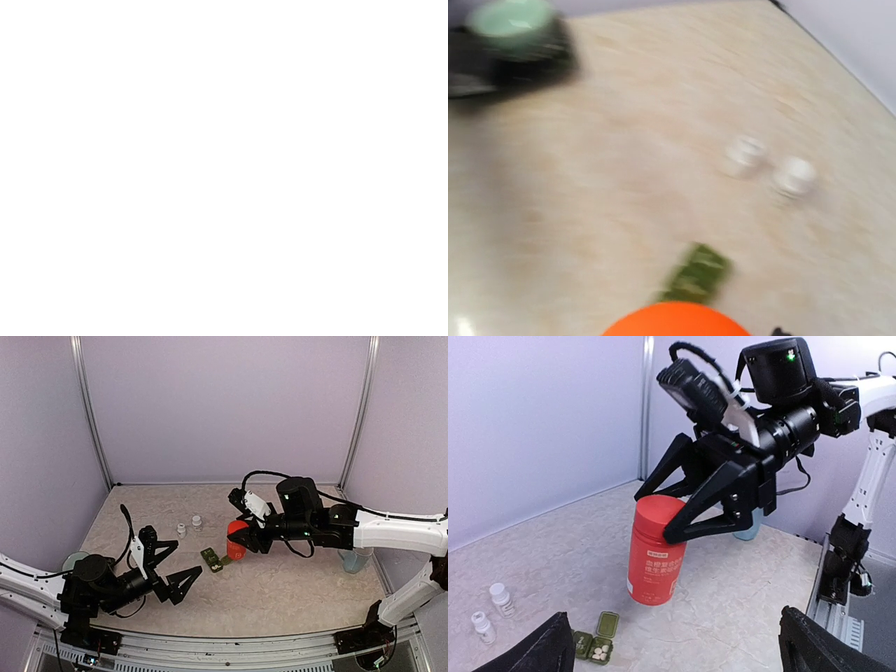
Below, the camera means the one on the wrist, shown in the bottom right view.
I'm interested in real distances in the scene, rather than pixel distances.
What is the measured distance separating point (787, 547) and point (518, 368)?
85.5 cm

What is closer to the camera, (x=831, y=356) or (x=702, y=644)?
(x=702, y=644)

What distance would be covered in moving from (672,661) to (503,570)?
1.294 ft

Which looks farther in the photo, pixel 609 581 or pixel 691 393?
pixel 609 581

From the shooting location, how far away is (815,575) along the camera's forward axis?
49.0 cm

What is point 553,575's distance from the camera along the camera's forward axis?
0.447 m

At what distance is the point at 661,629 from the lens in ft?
1.188

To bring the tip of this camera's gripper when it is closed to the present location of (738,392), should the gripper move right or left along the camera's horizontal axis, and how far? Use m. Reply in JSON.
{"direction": "right", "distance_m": 0.045}

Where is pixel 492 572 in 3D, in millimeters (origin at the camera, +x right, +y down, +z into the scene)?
(-386, 146, 420)

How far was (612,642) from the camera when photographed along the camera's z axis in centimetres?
31.0

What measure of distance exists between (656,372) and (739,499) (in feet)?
2.743

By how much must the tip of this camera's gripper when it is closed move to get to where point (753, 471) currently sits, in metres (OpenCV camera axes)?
(0.060, -0.076, 0.089)

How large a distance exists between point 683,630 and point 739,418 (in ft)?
1.069

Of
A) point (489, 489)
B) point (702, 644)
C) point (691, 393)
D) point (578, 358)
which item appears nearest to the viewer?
point (691, 393)

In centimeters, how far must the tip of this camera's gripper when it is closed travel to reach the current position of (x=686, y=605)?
34.4

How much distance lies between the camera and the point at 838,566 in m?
0.443

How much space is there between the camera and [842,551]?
429mm

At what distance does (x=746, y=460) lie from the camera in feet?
0.609

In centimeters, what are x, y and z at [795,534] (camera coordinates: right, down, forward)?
(39.4, 9.4, 72.5)

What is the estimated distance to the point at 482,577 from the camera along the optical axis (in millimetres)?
400

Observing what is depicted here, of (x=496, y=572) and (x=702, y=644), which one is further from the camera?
(x=496, y=572)

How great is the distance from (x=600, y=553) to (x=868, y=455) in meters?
0.620

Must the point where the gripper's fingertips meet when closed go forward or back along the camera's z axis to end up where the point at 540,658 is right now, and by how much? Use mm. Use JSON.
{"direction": "back", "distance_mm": 28}

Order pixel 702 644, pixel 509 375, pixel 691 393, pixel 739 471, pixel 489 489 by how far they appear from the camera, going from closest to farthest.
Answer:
pixel 691 393
pixel 739 471
pixel 702 644
pixel 509 375
pixel 489 489

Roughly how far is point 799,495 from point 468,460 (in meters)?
0.928

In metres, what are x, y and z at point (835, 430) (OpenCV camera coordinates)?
(0.178, -0.081, 0.222)

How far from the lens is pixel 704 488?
186 mm
